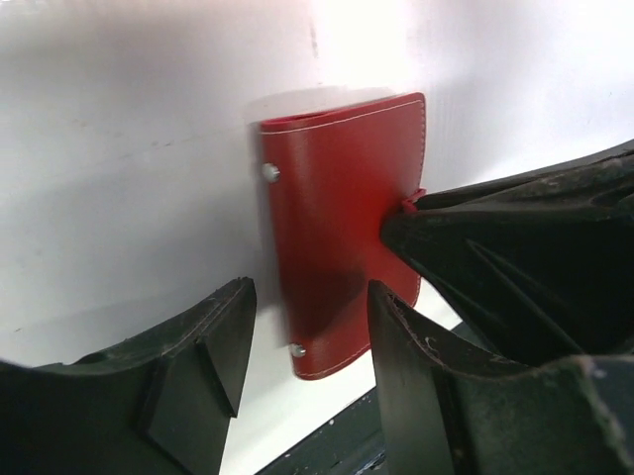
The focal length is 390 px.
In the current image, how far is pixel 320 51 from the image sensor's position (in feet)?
0.441

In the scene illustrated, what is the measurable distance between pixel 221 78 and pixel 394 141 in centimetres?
6.8

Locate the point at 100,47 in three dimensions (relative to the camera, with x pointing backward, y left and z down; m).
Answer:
(-0.098, 0.056, -0.050)

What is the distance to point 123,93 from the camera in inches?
4.11

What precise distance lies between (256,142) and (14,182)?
6.9 centimetres

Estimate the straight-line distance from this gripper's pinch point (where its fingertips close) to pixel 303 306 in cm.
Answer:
1.0

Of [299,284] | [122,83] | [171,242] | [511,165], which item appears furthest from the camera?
[511,165]

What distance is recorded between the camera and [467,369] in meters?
0.066

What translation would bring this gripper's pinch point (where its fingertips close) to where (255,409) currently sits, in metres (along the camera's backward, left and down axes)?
(-0.030, 0.026, 0.062)

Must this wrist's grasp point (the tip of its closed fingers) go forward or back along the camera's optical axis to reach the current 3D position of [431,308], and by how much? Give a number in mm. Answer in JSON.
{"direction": "forward", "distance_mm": 90}

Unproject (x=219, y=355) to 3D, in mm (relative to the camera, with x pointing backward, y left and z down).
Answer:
(-99, 26, 29)

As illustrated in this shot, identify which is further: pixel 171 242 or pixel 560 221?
pixel 171 242

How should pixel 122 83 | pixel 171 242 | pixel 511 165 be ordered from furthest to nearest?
pixel 511 165
pixel 171 242
pixel 122 83

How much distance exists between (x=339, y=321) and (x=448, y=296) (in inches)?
1.80

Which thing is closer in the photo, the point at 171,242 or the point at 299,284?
the point at 171,242

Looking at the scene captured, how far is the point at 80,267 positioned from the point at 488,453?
0.377ft

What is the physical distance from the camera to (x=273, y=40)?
123mm

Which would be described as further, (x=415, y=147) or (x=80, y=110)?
(x=415, y=147)

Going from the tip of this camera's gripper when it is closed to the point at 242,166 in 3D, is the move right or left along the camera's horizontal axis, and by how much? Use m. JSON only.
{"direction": "left", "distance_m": 0.022}

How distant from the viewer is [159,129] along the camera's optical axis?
0.371 ft

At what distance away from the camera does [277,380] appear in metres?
0.182

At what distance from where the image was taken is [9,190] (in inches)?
3.83

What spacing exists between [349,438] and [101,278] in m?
0.185

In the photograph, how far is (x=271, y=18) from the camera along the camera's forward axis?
0.396 ft

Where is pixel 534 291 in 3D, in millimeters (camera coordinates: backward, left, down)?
(-116, -64, 15)

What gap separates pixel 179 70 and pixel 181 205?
40mm

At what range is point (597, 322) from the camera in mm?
106
